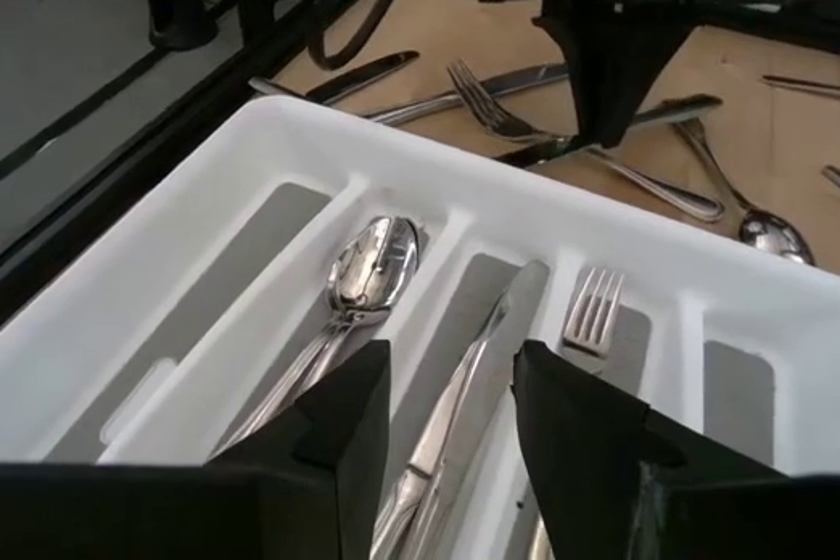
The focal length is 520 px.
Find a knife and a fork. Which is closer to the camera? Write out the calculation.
Knife: pixel (420, 501), depth ≈ 19.9 cm
Fork: pixel (496, 118), depth ≈ 35.6 cm
Depths: 19.9 < 35.6
Closer: knife
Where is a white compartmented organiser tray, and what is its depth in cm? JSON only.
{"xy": [721, 293], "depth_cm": 24.1}
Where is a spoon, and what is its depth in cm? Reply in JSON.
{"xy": [766, 232], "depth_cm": 29.2}
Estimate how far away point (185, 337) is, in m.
0.244
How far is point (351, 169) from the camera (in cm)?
28.9
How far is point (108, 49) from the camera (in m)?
2.023
